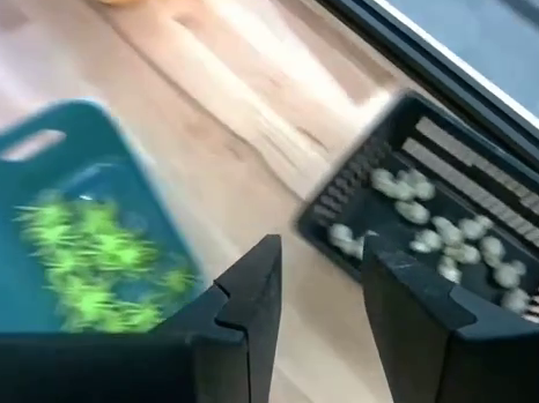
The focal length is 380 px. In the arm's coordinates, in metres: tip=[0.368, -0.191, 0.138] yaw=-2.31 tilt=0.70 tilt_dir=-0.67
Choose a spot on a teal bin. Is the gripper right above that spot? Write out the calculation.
Teal bin: pixel (83, 168)
Going straight down, the gripper lands at: (322, 297)
Offset right in the picture ≈ -0.163 m
Offset up in the picture ≈ 0.085 m
Picture right, in the arm's axes = (cos(yaw), sin(yaw)) = (cos(-2.31), sin(-2.31)) = (-0.674, -0.739)
Picture up, in the arm's axes = (-sin(yaw), cos(yaw)) = (0.739, -0.674)
Move = offset right · picture right + offset up · picture up = -0.163 · (-0.674, -0.739) + 0.085 · (0.739, -0.674) = (0.173, 0.063) m
Goal = tip + move = (0.368, -0.191) + (0.173, 0.063) = (0.541, -0.128) m
Length of the move = √(0.173² + 0.063²) = 0.184 m
Lined up (within 0.02 m)? 0.184 ≥ 0.02, so no
